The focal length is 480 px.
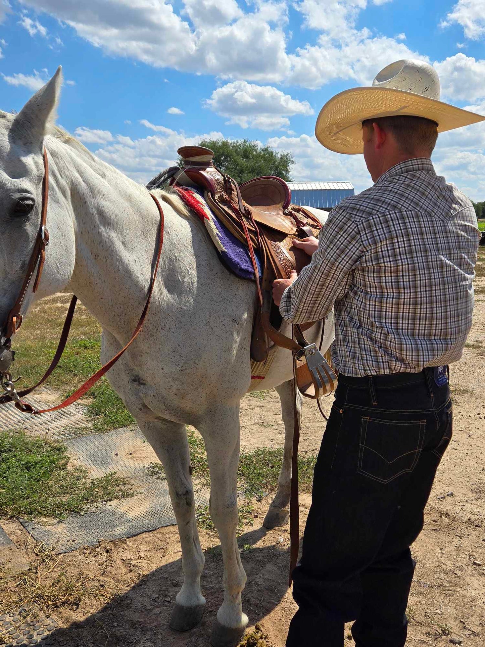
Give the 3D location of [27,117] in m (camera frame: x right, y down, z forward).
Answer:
(-0.73, -0.70, 1.62)

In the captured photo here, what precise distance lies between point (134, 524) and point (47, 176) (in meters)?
2.53

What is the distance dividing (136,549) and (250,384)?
1.43 m

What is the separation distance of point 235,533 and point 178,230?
1547 millimetres

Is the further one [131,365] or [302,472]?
[302,472]

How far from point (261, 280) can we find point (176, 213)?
20.8 inches

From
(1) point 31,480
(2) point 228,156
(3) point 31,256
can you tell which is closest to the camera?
(3) point 31,256

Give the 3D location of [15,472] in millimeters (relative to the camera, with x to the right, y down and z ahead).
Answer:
(-1814, 1192, 3814)

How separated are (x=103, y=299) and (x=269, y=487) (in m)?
2.53

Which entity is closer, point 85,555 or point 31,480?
point 85,555

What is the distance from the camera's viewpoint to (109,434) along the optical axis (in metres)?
4.73

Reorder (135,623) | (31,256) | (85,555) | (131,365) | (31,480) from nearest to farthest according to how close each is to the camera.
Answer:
(31,256) → (131,365) → (135,623) → (85,555) → (31,480)

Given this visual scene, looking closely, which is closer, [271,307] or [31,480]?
[271,307]

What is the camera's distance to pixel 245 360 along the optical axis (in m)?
2.28

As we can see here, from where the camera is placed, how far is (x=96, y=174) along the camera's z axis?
1.94 m

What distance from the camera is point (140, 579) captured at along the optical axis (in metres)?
2.84

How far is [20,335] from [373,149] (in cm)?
813

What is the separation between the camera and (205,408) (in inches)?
86.5

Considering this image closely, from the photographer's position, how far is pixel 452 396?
571cm

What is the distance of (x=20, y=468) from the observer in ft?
12.8

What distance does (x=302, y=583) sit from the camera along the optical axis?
1.73 metres

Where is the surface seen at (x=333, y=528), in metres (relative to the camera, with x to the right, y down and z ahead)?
(0.32, 0.72, 1.69)

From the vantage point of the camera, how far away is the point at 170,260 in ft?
6.89
